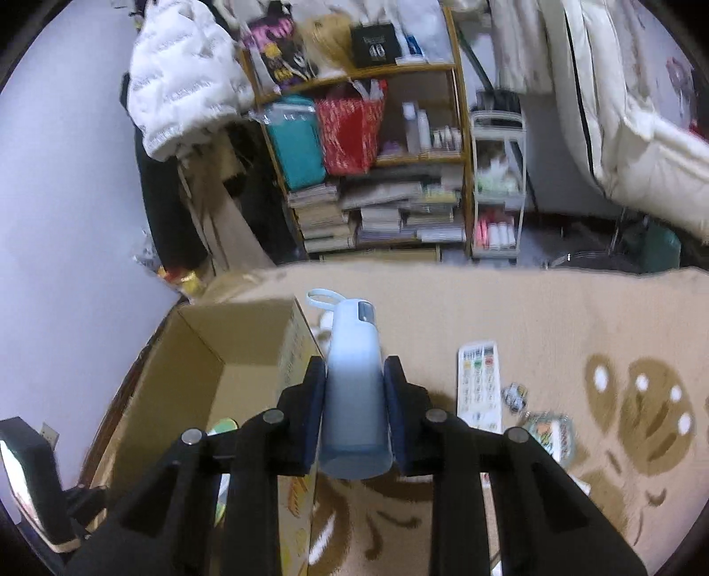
Q1. distance point (441, 398) and point (556, 306)
Report lengths in centimeters. No need to be exact.
A1. 21 centimeters

Q2. Is point (466, 347) located more distant from the camera compared to point (153, 412)? True or false?
A2. true

Q3. Ranking point (183, 226) and point (556, 306) by distance from the camera, which comes out farther?
A3. point (183, 226)

Q4. Any idea how far point (357, 234) is from point (466, 347) in centimeters? No need to be exact.
A4. 86 centimeters

